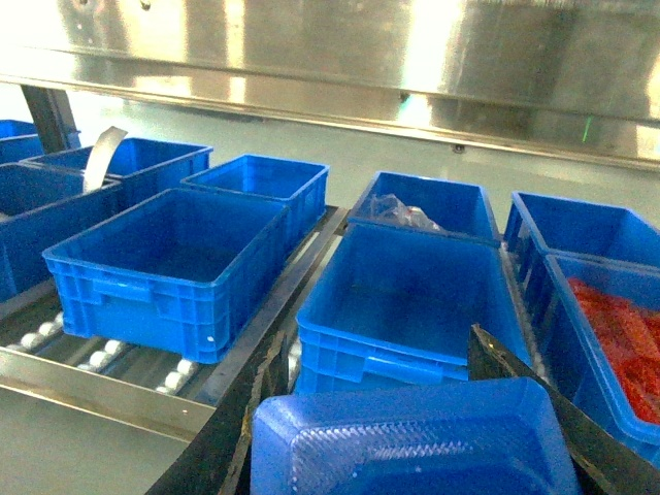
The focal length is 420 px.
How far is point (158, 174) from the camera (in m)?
1.163
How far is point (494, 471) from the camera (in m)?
0.065
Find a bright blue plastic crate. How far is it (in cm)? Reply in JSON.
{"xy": [127, 296], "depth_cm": 66.9}
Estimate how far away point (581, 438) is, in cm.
6.1
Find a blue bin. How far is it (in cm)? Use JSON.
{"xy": [28, 222], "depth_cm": 81.1}
